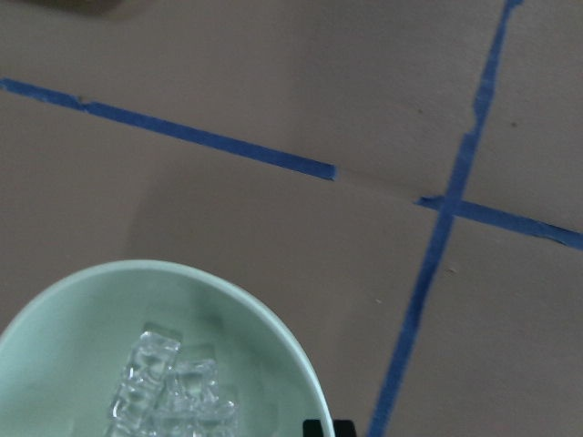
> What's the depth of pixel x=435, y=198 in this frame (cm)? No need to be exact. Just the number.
25
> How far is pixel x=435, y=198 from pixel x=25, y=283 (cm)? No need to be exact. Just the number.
28
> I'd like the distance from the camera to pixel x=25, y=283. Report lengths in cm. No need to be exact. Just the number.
30
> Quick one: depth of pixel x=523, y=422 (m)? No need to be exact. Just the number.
0.23
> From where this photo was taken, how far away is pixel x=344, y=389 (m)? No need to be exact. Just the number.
0.25
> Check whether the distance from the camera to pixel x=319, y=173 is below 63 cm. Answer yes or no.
Yes.
